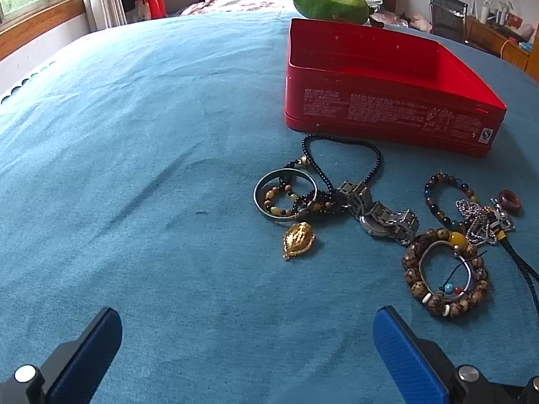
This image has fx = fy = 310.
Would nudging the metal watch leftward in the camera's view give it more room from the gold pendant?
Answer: no
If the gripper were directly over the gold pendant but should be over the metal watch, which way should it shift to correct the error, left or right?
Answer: right
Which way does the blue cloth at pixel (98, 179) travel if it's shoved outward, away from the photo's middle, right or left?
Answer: left
